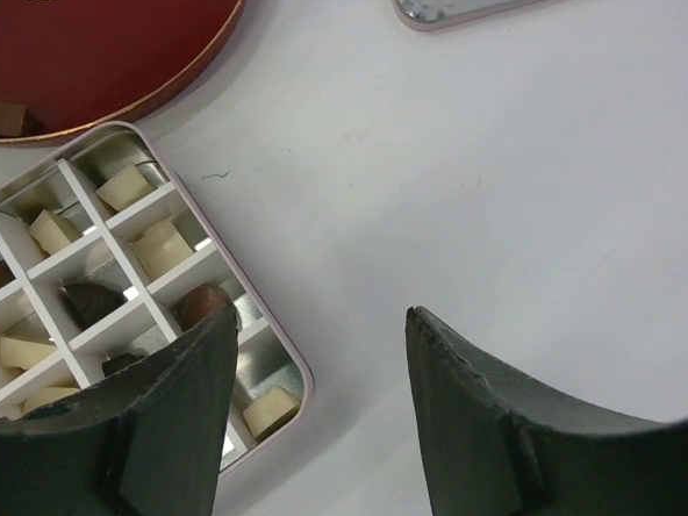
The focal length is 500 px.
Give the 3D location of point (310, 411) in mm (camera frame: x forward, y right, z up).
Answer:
(283, -19, -87)

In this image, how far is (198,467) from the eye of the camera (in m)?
0.103

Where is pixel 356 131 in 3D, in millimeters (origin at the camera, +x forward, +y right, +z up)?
(321, 7, 80)

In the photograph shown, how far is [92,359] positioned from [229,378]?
149mm

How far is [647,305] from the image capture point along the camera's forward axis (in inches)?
11.99

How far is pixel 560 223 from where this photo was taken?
313mm

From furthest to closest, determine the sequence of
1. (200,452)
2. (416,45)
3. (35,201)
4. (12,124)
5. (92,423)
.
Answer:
(416,45) > (12,124) > (35,201) > (200,452) > (92,423)

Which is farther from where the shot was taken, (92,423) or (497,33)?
(497,33)

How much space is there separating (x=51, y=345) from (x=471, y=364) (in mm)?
243

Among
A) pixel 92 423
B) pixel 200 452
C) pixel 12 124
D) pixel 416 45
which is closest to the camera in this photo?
pixel 92 423

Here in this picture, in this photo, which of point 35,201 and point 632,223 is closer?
point 35,201

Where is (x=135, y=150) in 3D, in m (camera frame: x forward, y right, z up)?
(0.271, -0.115, 0.059)

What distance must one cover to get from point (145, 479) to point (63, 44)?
341 millimetres

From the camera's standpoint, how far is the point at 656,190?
1.053ft

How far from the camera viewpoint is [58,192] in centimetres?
27.2

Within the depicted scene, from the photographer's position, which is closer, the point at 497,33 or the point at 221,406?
the point at 221,406

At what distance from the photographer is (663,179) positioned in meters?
0.323

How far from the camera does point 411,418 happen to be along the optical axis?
11.20 inches

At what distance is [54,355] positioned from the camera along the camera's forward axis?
23.4 cm

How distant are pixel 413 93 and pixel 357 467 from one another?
232 millimetres

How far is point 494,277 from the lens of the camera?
11.98 inches

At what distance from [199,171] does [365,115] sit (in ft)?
0.366

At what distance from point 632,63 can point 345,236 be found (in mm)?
227
